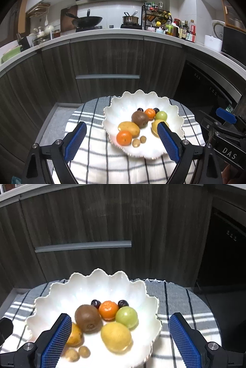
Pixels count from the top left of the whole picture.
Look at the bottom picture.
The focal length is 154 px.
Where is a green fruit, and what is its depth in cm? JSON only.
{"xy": [127, 316], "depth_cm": 30.1}
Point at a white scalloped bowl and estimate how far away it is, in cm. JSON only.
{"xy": [143, 301], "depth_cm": 33.8}
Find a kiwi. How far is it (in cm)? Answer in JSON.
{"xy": [88, 318], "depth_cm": 30.3}
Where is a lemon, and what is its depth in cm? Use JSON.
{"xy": [115, 336], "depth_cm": 26.4}
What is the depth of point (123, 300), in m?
0.355
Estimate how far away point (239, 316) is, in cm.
42.6
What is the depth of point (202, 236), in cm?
72.6
